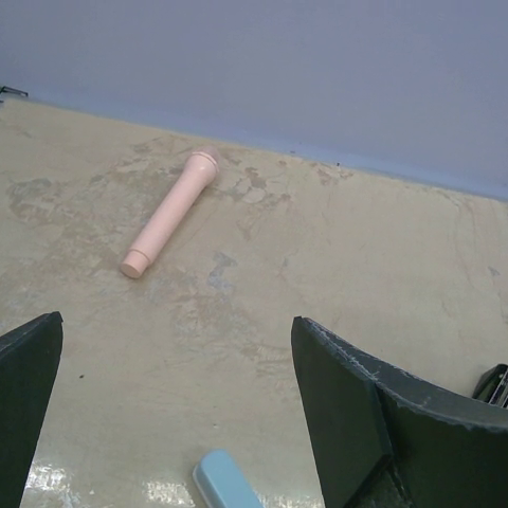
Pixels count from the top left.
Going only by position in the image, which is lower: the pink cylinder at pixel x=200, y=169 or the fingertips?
the fingertips
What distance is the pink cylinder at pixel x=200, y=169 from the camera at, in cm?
roughly 55.4 cm
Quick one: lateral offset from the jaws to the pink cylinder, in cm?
1.2 cm to the right
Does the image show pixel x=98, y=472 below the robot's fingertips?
yes
